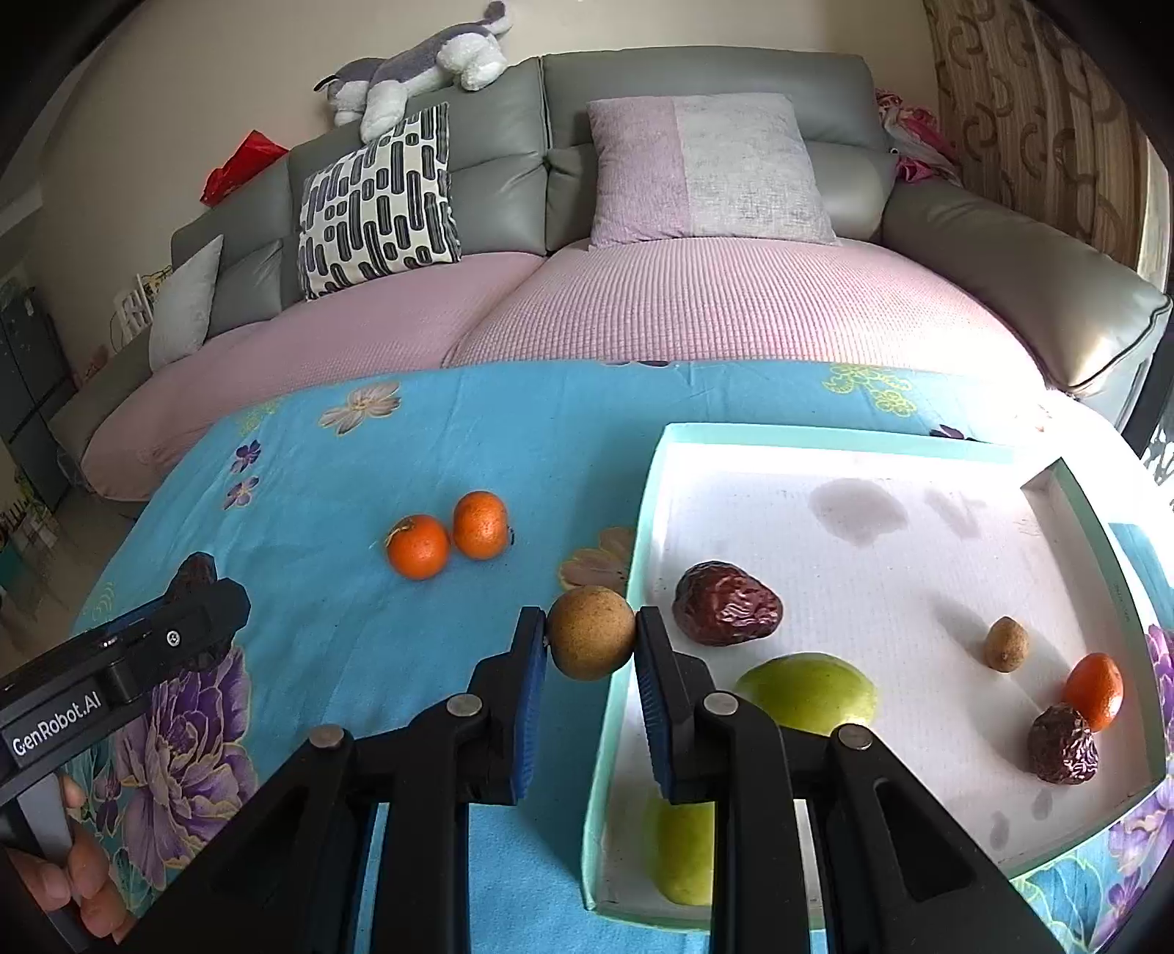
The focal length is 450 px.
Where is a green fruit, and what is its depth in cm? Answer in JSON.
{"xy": [817, 693], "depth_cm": 12.4}
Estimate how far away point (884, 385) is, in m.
0.291
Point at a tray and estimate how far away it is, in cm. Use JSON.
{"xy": [894, 544], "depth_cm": 19.5}
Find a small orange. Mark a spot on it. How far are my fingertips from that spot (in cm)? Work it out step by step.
Where the fingertips would meet: pixel (588, 628), depth ≈ 12.9 cm
Small orange: pixel (417, 541), depth ≈ 22.1 cm
Ahead = object depth - fingertip depth = 22.1 - 12.9 = 9.2 cm
Right of the fingertips ≈ -8.8 cm
Down from the fingertips ≈ -1.7 cm
Total distance = sqrt(ahead^2 + right^2 + down^2) = sqrt(9.2^2 + (-8.8)^2 + (-1.7)^2) = 12.8 cm
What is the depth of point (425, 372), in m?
0.399
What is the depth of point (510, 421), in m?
0.317
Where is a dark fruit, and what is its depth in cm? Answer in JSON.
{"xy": [719, 607], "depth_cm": 16.2}
